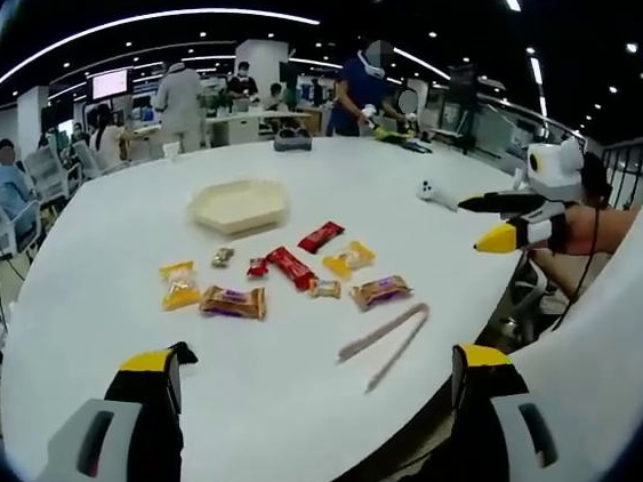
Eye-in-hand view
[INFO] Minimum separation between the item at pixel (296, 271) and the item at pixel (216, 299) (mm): 45 mm
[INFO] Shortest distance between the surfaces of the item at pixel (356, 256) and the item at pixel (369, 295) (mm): 31 mm
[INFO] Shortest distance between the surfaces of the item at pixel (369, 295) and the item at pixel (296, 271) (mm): 54 mm
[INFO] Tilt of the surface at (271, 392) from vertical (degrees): 90°
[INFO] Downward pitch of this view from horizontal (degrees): 34°
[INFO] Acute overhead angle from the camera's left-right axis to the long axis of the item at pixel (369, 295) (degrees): 24°
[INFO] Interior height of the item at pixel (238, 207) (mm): 26 mm
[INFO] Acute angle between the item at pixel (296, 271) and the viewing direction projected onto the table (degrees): 48°
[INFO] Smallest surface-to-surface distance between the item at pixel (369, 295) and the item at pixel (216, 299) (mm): 113 mm
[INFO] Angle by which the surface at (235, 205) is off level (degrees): 2°
